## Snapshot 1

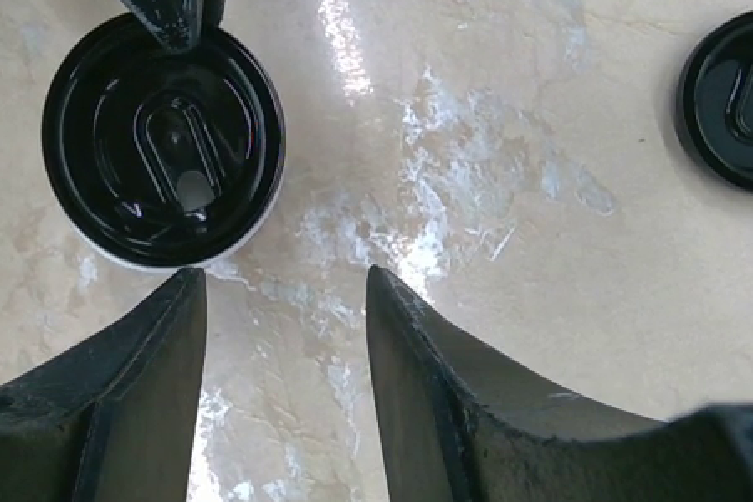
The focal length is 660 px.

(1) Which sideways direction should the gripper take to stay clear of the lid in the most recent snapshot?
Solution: left
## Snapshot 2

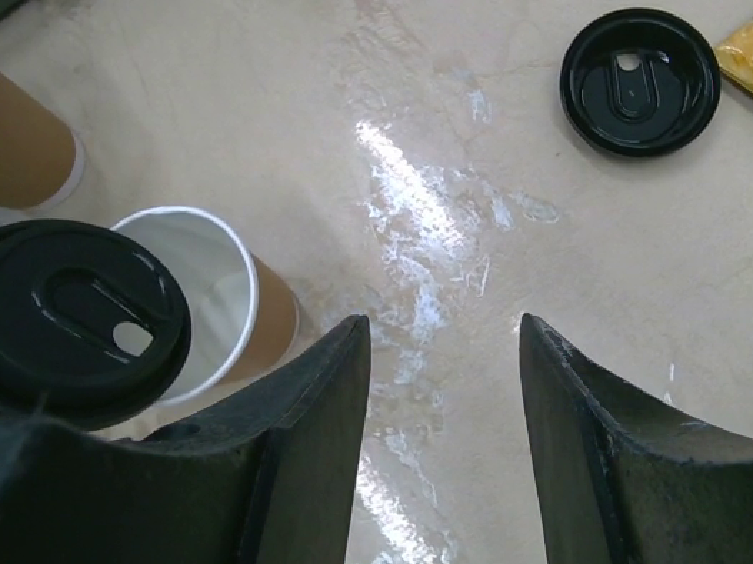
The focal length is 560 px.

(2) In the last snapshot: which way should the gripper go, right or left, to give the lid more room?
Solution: left
